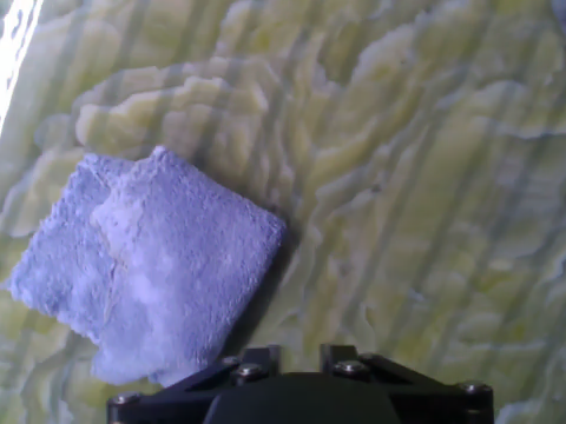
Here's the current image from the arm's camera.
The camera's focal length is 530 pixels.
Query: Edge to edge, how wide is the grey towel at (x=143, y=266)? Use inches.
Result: 6.2
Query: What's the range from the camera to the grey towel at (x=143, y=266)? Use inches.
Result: 15.3
